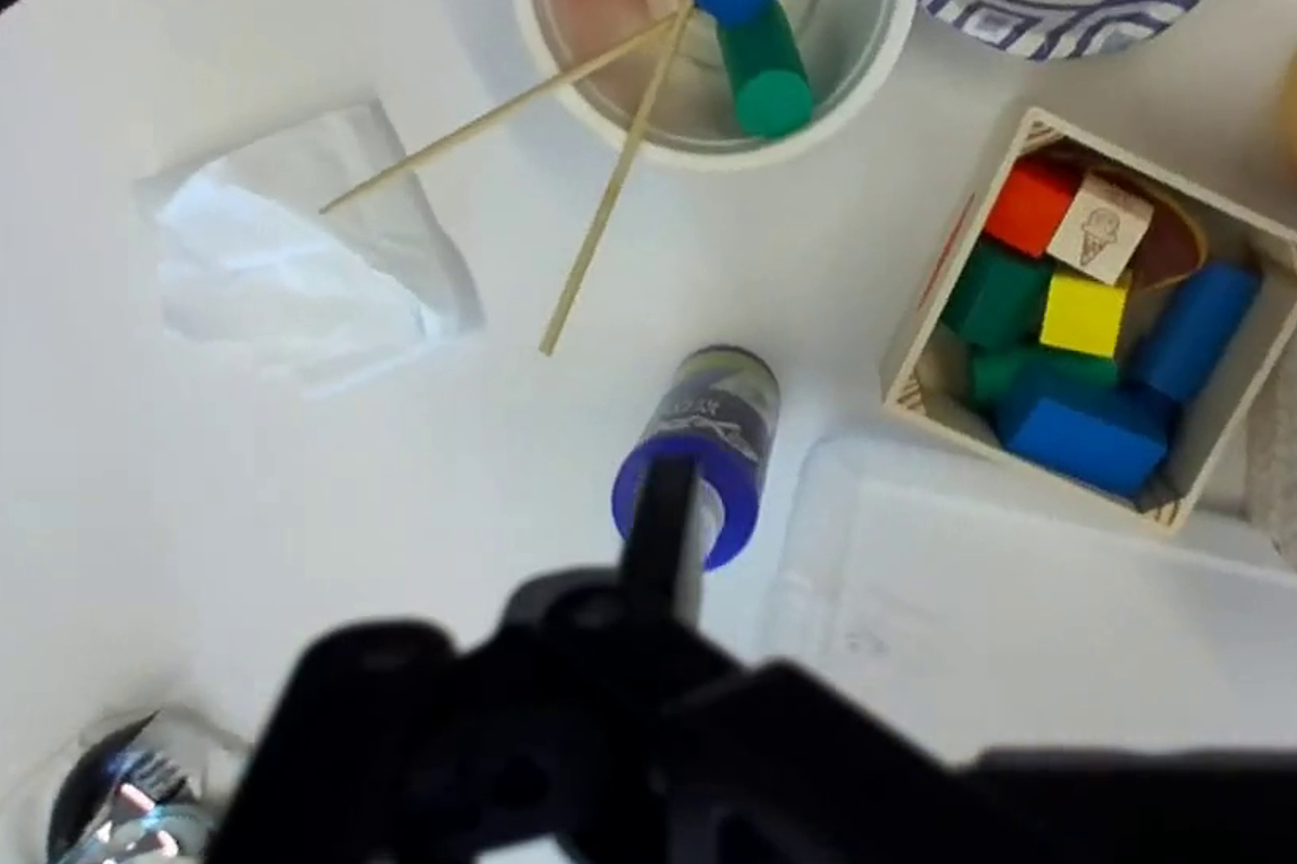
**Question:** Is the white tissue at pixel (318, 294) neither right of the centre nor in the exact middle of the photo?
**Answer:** yes

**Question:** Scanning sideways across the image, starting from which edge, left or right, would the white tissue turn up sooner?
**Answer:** left

